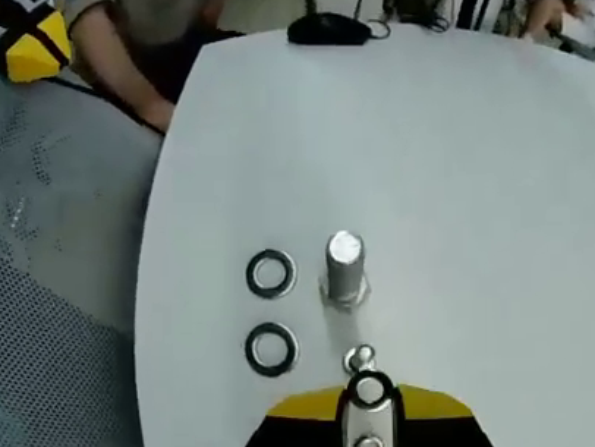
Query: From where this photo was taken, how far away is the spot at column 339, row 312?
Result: Roughly 7.7in.
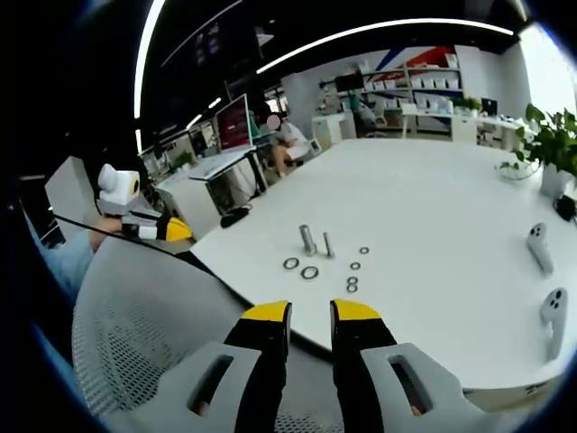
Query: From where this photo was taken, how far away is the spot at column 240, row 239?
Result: Roughly 20.8in.
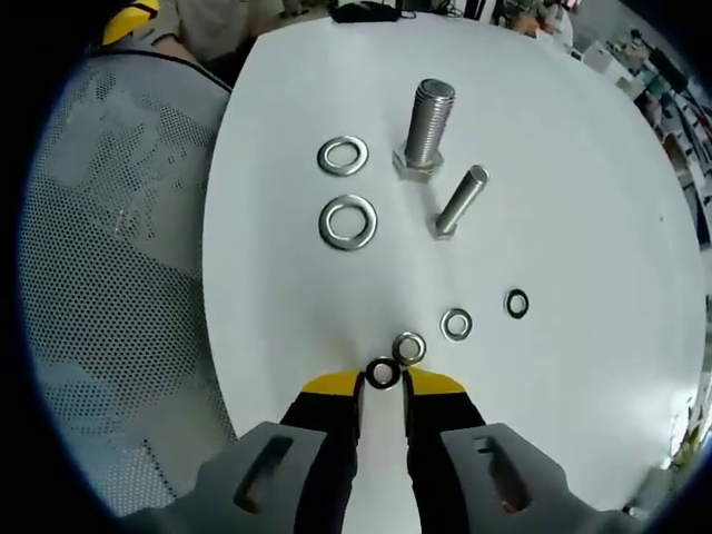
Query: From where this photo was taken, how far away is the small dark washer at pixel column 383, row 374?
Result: Roughly 4.7in.
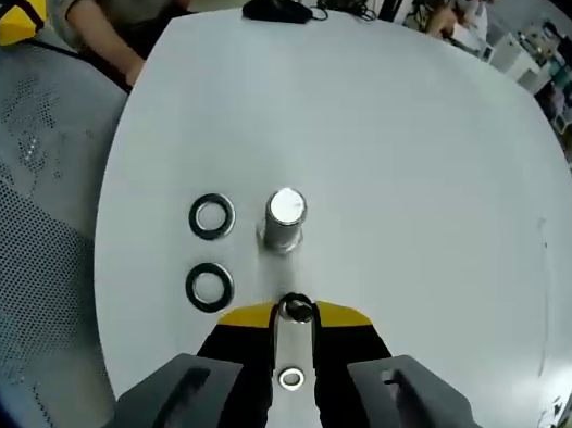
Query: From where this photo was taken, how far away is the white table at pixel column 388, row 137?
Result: Roughly 8.0in.
